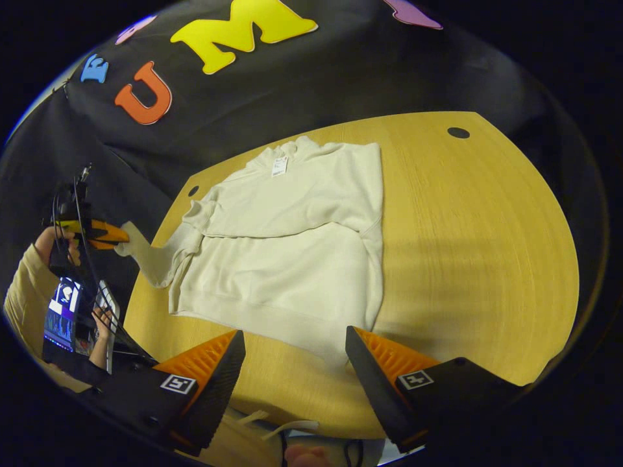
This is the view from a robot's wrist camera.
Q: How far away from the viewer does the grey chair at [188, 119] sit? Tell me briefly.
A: This image doesn't seem to have a grey chair in it.
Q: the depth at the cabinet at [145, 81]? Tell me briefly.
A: I don't see the cabinet anywhere in the frame.
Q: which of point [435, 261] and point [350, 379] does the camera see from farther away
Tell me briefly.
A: Out of point [435, 261] and point [350, 379], the one further from the camera is point [435, 261].
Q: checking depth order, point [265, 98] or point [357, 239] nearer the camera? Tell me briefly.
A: Of point [265, 98] and point [357, 239], nearest the camera position is point [357, 239].
